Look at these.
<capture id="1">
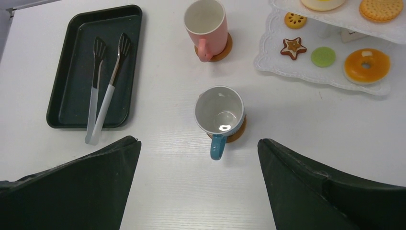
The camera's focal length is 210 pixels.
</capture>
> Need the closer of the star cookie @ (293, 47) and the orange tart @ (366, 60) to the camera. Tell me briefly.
Looks like the orange tart.
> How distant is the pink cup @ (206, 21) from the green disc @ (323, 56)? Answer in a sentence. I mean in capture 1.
My estimate is 24.7 cm.
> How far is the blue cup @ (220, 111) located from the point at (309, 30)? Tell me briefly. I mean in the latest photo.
Looks like 26.1 cm.
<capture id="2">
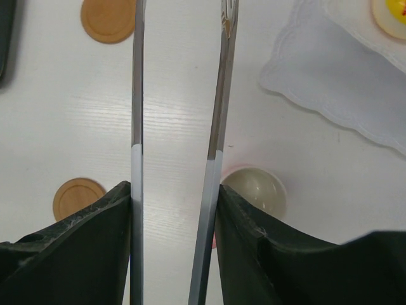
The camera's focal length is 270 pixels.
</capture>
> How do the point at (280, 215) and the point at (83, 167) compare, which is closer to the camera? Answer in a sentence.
The point at (280, 215) is closer to the camera.
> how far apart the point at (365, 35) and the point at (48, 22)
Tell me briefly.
Just about 42.7 cm.
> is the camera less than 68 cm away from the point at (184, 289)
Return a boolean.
true
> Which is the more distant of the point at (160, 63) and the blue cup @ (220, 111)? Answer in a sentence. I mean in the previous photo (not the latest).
The point at (160, 63) is more distant.
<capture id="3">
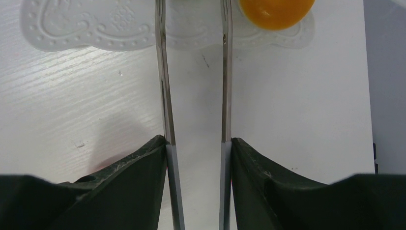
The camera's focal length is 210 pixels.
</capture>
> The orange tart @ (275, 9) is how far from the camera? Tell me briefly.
17.8 cm, roughly.
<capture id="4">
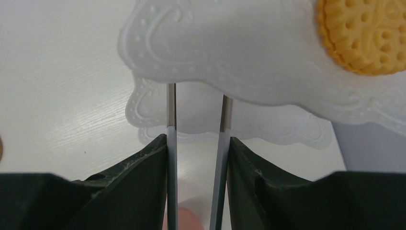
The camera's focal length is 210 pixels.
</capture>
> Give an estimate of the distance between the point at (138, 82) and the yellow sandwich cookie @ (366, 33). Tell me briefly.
About 15.3 cm, straight-line.
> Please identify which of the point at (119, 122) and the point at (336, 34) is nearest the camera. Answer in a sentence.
It's the point at (336, 34).
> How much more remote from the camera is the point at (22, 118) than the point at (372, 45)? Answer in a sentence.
It's 21.7 cm farther away.
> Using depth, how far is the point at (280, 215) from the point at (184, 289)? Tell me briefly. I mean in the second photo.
Around 20.2 cm, point to point.
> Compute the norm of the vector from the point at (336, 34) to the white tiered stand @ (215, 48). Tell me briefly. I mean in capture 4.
Approximately 4.7 cm.
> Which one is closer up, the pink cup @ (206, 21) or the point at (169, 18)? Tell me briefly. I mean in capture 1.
The pink cup @ (206, 21), I think.
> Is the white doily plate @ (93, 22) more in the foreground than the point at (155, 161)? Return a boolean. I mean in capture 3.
false
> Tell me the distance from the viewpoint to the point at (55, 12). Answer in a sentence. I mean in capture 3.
That's 16.5 cm.
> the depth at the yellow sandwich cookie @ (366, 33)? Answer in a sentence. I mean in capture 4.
It's about 7.6 cm away.
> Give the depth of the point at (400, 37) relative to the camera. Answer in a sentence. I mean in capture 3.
The point at (400, 37) sits about 25.0 cm away.
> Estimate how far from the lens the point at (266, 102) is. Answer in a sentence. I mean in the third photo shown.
That's 23.9 cm.
